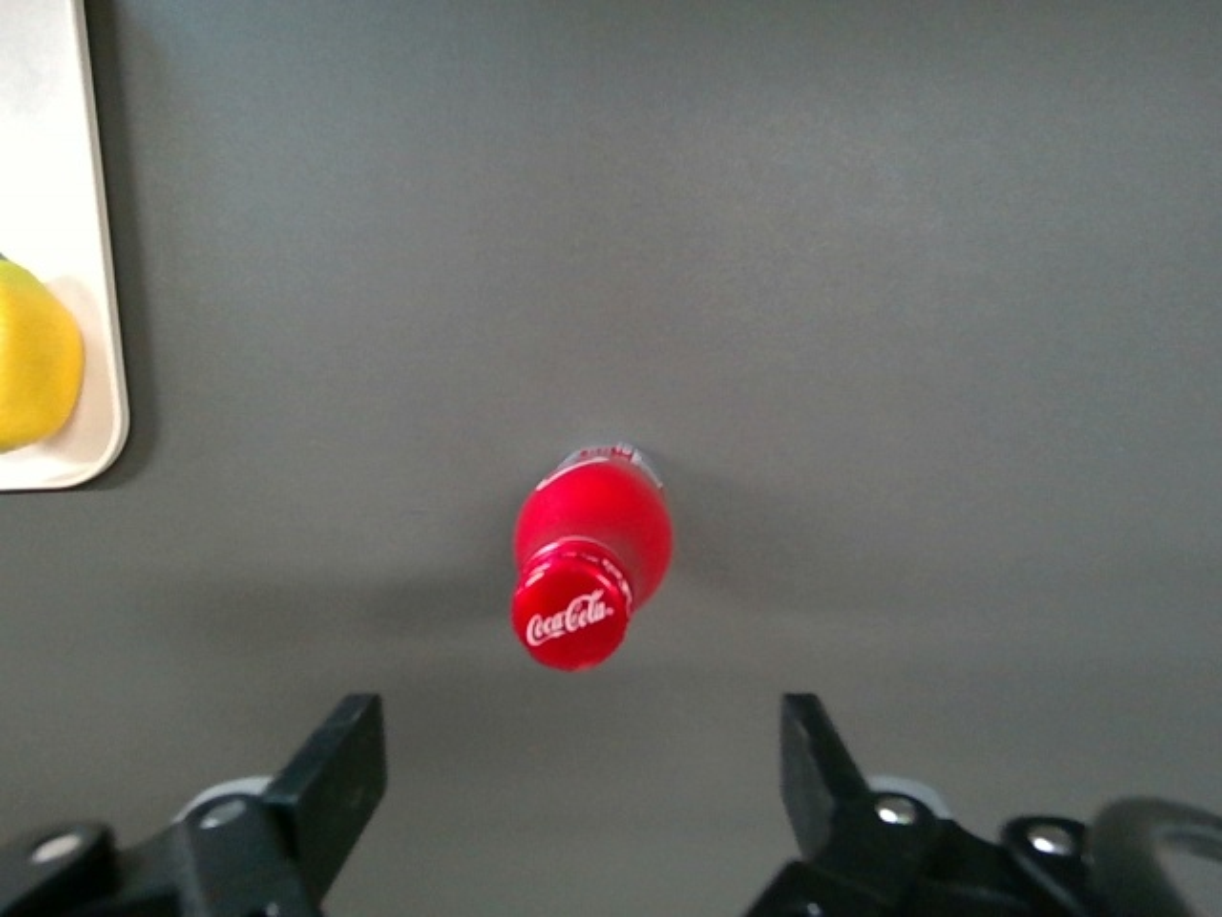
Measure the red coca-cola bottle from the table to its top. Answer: 17.8cm.
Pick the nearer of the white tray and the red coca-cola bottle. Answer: The red coca-cola bottle.
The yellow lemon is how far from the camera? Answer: 31.6cm.
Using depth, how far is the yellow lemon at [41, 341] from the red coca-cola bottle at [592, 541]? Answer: 28.5cm.
